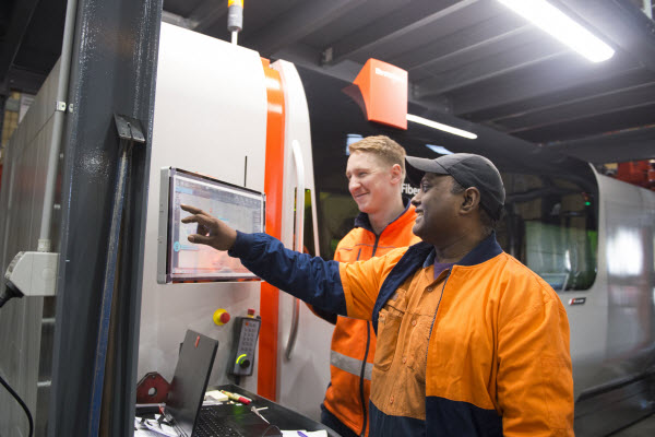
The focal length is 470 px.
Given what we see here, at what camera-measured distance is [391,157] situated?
211cm

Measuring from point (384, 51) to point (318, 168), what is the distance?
9.75 feet

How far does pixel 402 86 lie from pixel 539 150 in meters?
2.06

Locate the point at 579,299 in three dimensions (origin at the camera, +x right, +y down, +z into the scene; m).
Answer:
(2.26, 0.73, 4.25)

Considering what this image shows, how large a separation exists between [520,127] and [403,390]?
6912 millimetres

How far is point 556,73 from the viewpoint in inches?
207

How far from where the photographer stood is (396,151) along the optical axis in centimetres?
213

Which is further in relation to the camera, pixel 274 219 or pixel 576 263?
pixel 576 263

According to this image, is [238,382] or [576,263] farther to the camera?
[576,263]

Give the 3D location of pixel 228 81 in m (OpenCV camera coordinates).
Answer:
(-0.43, -0.60, 2.07)

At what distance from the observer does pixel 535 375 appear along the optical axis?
3.75ft

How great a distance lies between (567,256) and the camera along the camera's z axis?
4250 millimetres

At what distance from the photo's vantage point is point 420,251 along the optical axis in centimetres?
161

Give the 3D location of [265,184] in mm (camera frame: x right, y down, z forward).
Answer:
(-282, -157, 2170)

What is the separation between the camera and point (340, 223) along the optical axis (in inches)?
97.7

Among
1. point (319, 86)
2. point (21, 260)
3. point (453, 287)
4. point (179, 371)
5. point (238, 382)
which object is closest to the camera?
point (21, 260)

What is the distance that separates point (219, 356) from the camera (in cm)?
198

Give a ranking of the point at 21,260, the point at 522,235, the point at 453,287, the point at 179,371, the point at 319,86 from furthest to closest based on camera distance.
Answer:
the point at 522,235 > the point at 319,86 > the point at 179,371 > the point at 453,287 > the point at 21,260

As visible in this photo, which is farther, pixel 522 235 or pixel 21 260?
pixel 522 235

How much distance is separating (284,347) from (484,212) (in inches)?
44.9

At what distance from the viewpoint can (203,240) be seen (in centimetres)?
151

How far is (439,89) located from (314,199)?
12.7ft

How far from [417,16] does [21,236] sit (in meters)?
3.31
